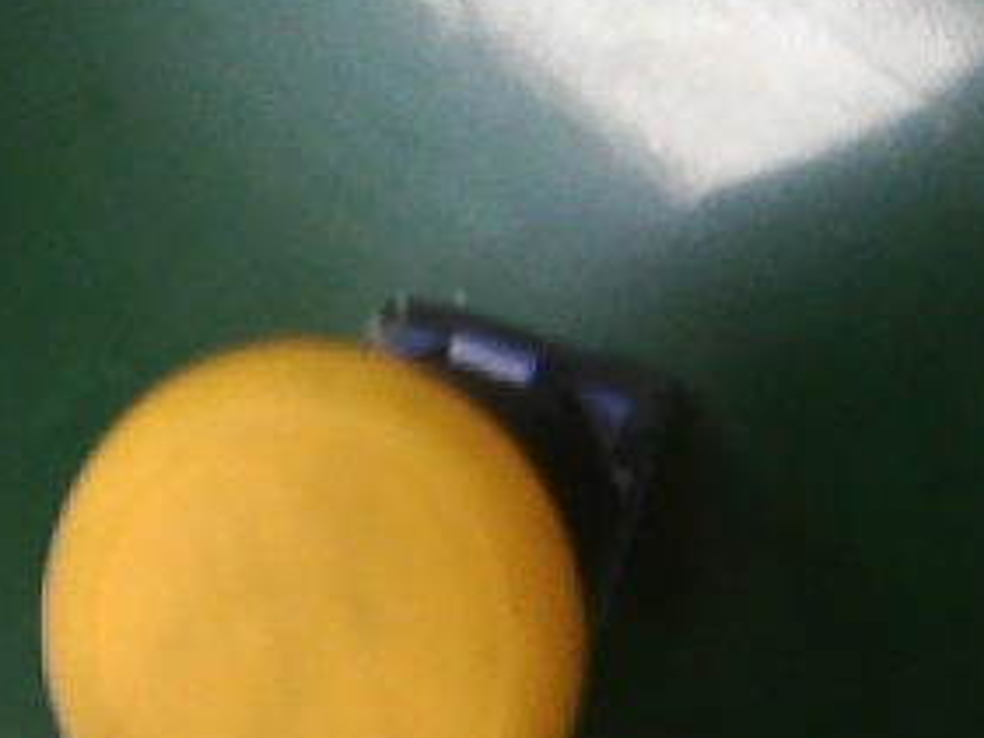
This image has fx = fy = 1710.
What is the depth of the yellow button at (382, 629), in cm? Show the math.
Actual size ≈ 3.5 cm
Opposite edges: (43, 629), (583, 629)
Apparent size = 583 - 43 = 540 px
Distance from the camera = focal length × actual size / apparent size = 1710 × 3.5 / 540 = 11.1 cm
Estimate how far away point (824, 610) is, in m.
0.17
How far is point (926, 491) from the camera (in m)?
0.16
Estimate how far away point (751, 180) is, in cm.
16.1
